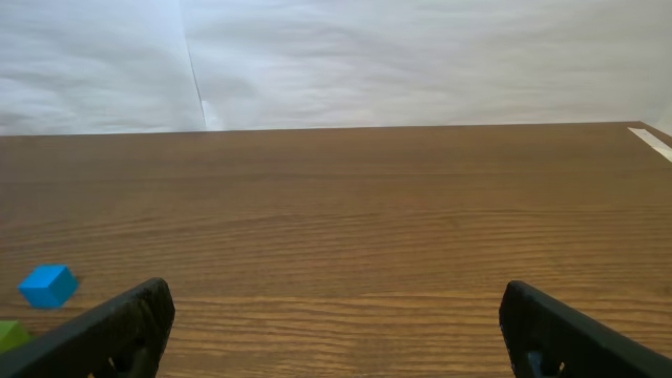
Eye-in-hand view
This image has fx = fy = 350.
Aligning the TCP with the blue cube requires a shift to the left.
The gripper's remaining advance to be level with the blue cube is 0.143 m.
